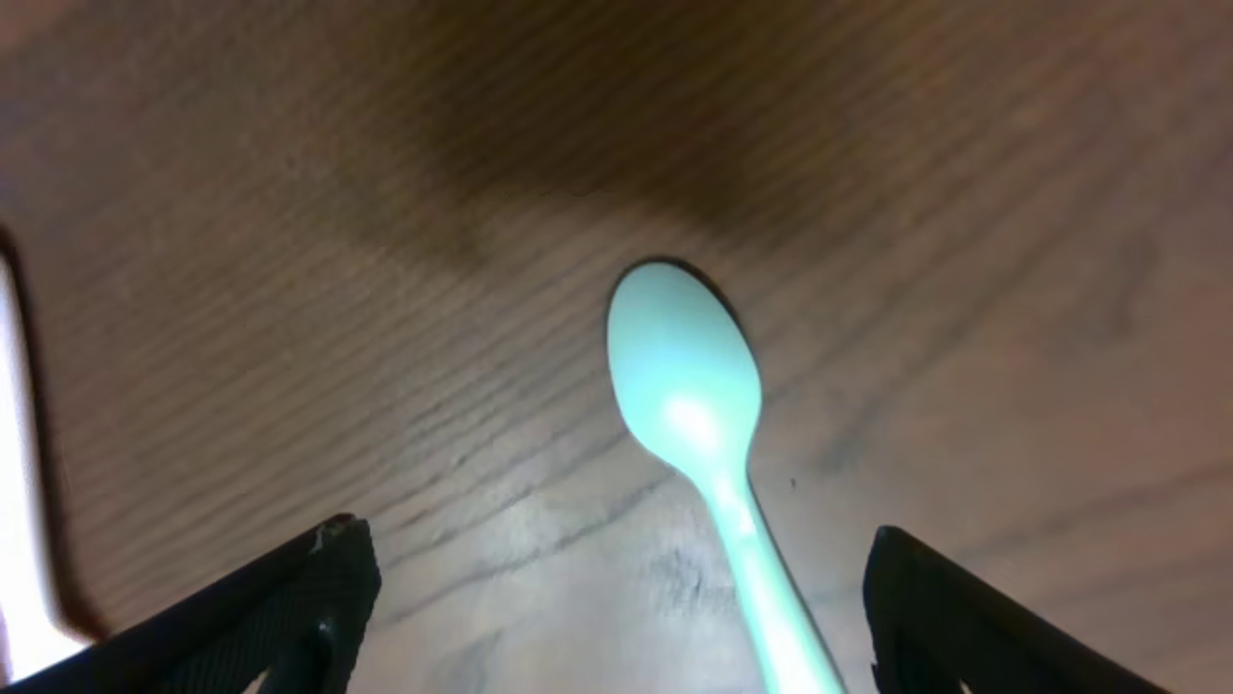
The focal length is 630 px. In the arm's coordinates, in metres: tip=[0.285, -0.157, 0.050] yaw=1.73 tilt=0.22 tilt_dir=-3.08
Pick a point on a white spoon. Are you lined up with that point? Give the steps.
White spoon: at (686, 384)
Spot straight below the gripper: (606, 433)
Offset right in the picture: about 0.018 m
Offset up in the picture: about 0.015 m
Picture right, in the arm's axes = (cos(yaw), sin(yaw)) = (cos(1.73), sin(1.73)) = (-0.159, 0.987)
Picture up, in the arm's axes = (-sin(yaw), cos(yaw)) = (-0.987, -0.159)
Move = offset right * picture right + offset up * picture up = 0.018 * (-0.159, 0.987) + 0.015 * (-0.987, -0.159) = (-0.018, 0.015) m
Goal = tip + move = (0.285, -0.157) + (-0.018, 0.015) = (0.267, -0.142) m
Length of the move = sqrt((-0.018)^2 + 0.015^2) = 0.023 m
Lined up (within 0.02 m)? 0.023 >= 0.02, so no
